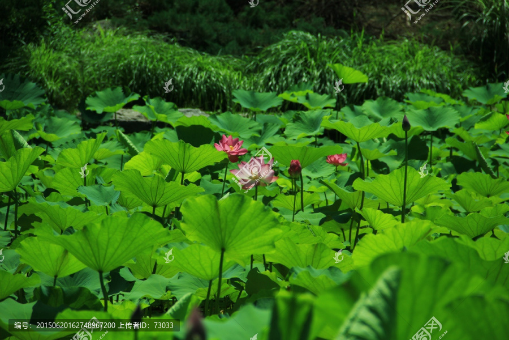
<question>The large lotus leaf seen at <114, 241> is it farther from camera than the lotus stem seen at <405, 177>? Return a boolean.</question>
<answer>false</answer>
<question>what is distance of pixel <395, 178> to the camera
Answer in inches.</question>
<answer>109.5 in</answer>
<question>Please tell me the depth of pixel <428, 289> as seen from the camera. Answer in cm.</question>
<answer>153.2 cm</answer>
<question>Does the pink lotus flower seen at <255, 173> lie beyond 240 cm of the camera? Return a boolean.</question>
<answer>true</answer>
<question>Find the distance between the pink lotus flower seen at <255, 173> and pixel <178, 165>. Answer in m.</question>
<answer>0.396 m</answer>
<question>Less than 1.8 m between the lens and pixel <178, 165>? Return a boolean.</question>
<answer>false</answer>
